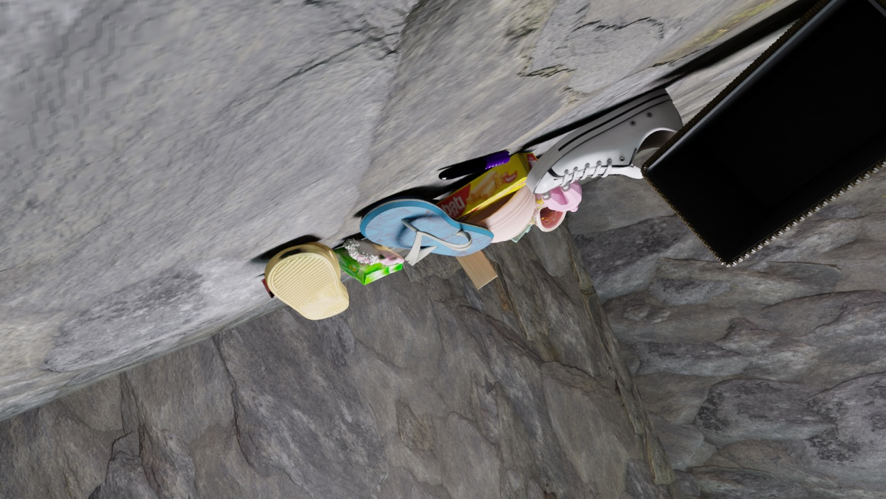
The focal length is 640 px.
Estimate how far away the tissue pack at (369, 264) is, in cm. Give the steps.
Opposite edges: (337, 247), (395, 272)
Actual span parallel to the image plane ≈ 12.1 cm
Span in pixels = sqrt((395 - 337)^2 + (272 - 247)^2) = 63 px
Distance from the camera = focal length * actual span / span in pixels = 640 * 12.1 / 63 = 122.9 cm
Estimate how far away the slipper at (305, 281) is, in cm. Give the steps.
Opposite edges: (264, 285), (344, 285)
Actual span parallel to the image plane ≈ 12.4 cm
Span in pixels = 344 - 264 = 80 px
Distance from the camera = focal length * actual span / span in pixels = 640 * 12.4 / 80 = 99.2 cm
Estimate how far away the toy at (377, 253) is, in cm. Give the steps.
Opposite edges: (343, 242), (403, 262)
Actual span parallel to the image plane ≈ 11.3 cm
Span in pixels = sqrt((403 - 343)^2 + (262 - 242)^2) = 63 px
Distance from the camera = focal length * actual span / span in pixels = 640 * 11.3 / 63 = 114.8 cm
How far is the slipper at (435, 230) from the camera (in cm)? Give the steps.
Opposite edges: (361, 220), (493, 236)
Actual span parallel to the image plane ≈ 19.8 cm
Span in pixels = sqrt((493 - 361)^2 + (236 - 220)^2) = 133 px
Distance from the camera = focal length * actual span / span in pixels = 640 * 19.8 / 133 = 95.3 cm
